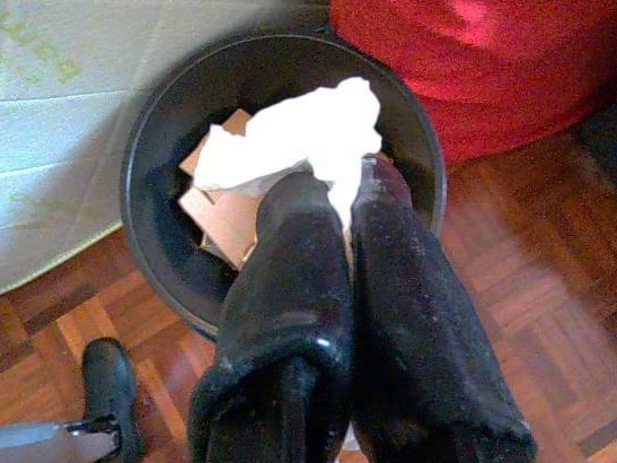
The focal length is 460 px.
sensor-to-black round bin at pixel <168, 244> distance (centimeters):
46
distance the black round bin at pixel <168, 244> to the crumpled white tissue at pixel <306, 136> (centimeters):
39
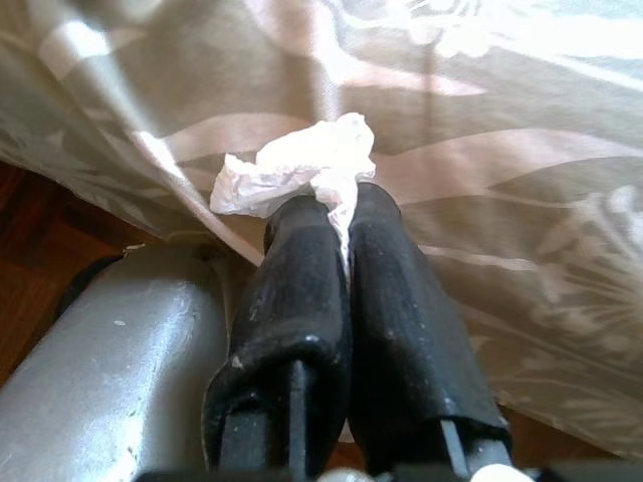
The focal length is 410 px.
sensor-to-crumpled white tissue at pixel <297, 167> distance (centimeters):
10
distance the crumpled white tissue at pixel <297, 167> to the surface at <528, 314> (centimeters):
12
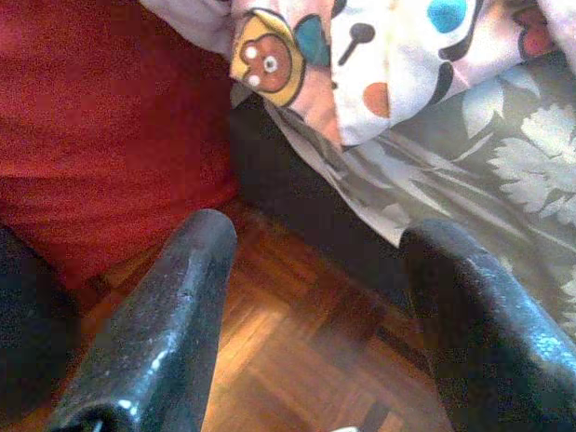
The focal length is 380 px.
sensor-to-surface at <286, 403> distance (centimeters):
53
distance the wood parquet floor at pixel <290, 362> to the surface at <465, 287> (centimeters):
53
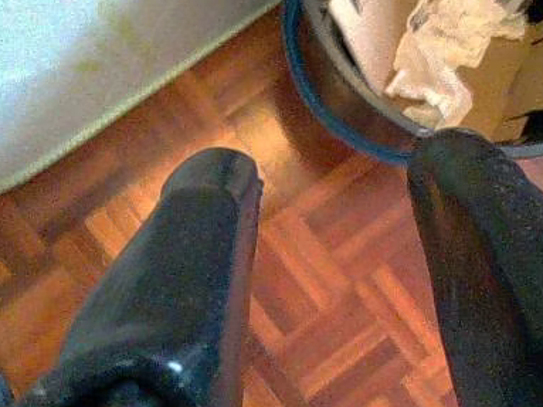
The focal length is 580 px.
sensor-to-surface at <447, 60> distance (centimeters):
52
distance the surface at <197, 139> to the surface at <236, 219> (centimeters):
59
